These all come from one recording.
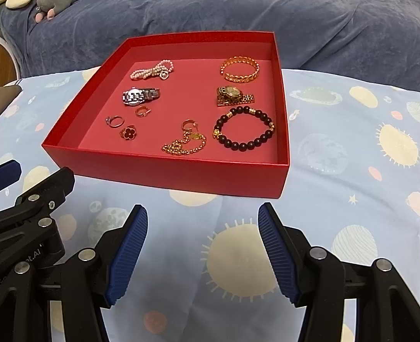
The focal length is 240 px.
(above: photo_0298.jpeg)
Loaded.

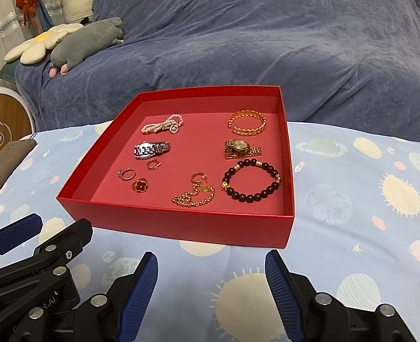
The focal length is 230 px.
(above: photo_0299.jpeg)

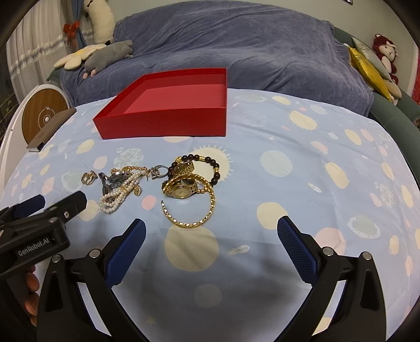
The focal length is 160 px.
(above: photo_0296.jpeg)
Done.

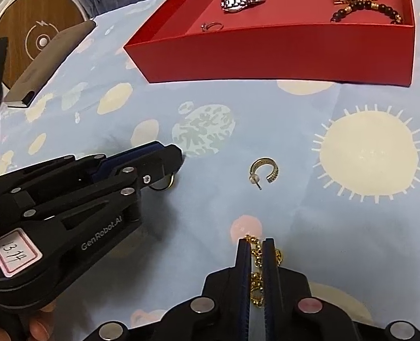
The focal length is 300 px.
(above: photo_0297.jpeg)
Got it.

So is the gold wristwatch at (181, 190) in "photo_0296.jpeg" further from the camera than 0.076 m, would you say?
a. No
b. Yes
b. Yes
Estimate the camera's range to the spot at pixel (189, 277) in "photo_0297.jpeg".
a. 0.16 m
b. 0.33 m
a. 0.16 m
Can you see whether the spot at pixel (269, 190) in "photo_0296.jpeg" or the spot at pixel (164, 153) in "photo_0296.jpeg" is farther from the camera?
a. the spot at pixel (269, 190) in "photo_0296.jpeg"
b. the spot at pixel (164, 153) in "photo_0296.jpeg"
b. the spot at pixel (164, 153) in "photo_0296.jpeg"
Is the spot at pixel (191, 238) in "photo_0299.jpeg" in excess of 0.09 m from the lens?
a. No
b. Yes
b. Yes
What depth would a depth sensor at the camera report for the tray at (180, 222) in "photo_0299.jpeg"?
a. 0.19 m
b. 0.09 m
a. 0.19 m
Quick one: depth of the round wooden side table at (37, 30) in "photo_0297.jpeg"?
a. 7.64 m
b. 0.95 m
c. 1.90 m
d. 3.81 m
b. 0.95 m
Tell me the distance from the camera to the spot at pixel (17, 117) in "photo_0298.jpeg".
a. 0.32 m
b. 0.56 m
a. 0.32 m
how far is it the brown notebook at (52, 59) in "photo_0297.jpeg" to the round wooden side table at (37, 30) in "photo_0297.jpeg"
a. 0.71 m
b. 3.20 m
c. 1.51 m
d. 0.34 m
a. 0.71 m
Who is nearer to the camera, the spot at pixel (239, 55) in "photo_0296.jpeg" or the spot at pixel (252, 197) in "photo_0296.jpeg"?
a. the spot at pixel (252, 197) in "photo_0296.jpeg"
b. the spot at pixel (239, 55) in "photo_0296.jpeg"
a. the spot at pixel (252, 197) in "photo_0296.jpeg"
